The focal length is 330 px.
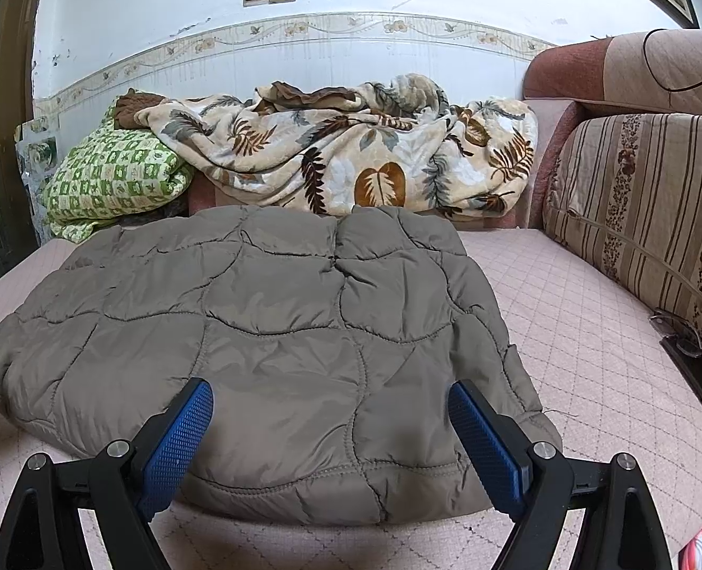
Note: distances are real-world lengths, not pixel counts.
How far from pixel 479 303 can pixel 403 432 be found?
0.414ft

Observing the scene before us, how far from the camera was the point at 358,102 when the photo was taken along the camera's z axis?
2.319 ft

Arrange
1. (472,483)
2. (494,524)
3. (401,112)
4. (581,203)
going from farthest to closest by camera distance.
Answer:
(401,112)
(581,203)
(494,524)
(472,483)

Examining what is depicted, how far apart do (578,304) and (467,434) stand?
0.421 metres

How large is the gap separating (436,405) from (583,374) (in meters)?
0.224

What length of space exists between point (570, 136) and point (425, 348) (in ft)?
2.412

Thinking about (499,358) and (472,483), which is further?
(499,358)

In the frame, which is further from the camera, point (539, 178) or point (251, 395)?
point (539, 178)

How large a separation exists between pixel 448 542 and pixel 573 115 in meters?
0.871

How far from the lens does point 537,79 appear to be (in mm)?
714

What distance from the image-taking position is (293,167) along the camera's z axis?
0.654 m

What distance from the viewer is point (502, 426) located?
0.265 ft

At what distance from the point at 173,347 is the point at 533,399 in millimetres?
213

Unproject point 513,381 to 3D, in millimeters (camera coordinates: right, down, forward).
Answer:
(97, 56, 169)

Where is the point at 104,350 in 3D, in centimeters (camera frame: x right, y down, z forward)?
(-16.0, 4.2, 16.4)

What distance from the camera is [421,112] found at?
76.5 centimetres

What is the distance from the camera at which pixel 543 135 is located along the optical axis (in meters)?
0.643

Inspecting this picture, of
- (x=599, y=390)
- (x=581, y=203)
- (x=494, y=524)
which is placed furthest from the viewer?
(x=581, y=203)

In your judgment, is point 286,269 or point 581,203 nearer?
point 286,269

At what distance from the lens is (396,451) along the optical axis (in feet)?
0.456

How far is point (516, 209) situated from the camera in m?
0.724

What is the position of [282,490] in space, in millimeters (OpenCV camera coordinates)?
(-30, 94, 125)

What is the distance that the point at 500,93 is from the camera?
2.733ft
